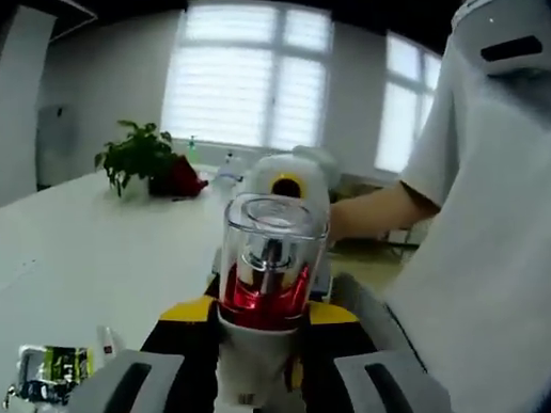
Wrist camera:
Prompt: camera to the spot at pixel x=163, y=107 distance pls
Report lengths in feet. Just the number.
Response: 7.0

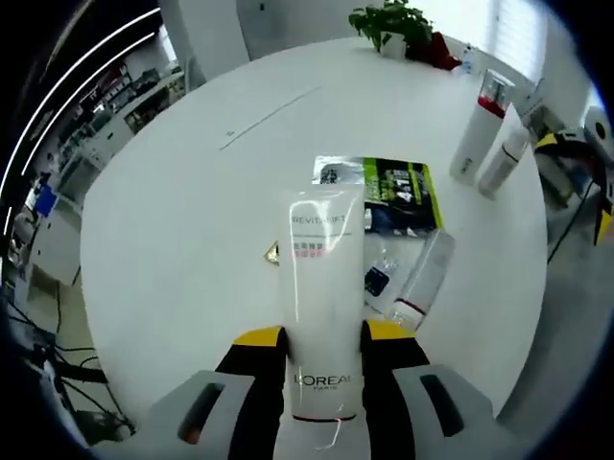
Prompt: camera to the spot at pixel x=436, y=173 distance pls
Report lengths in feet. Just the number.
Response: 0.8

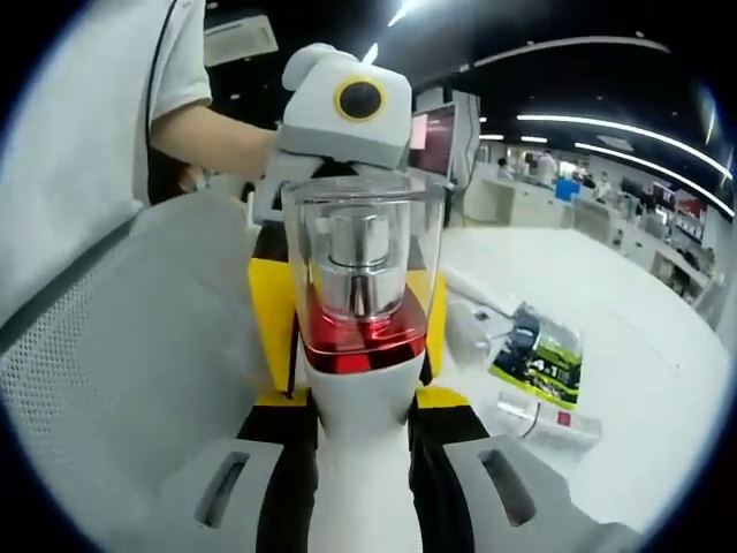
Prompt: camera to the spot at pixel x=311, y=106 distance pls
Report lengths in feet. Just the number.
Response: 0.4

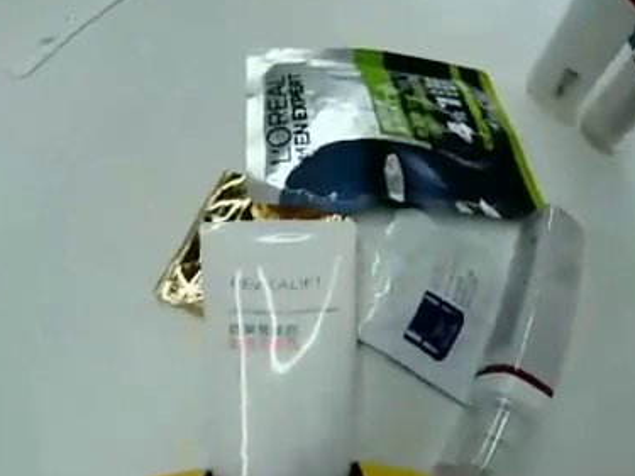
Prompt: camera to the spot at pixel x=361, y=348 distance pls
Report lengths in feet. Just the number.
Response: 0.4

